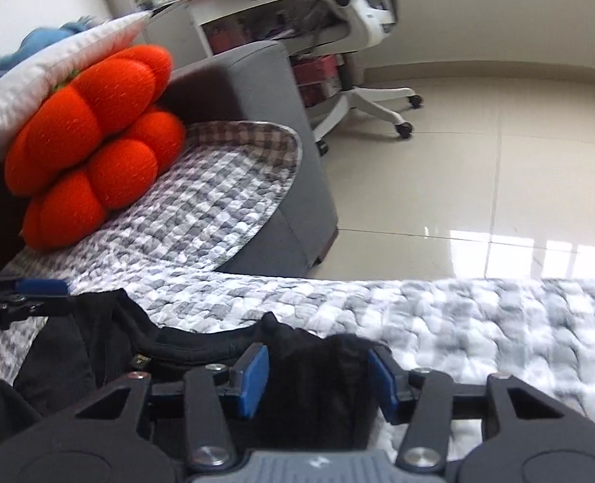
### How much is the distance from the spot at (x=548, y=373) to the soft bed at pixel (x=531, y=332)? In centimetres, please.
2.9 cm

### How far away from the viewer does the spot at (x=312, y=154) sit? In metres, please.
0.771 m

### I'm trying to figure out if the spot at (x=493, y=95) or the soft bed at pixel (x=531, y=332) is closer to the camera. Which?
the soft bed at pixel (x=531, y=332)

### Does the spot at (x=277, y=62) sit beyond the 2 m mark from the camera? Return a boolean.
false

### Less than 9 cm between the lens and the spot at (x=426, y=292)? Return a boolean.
false

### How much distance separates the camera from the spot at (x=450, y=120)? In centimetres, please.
128.9 cm

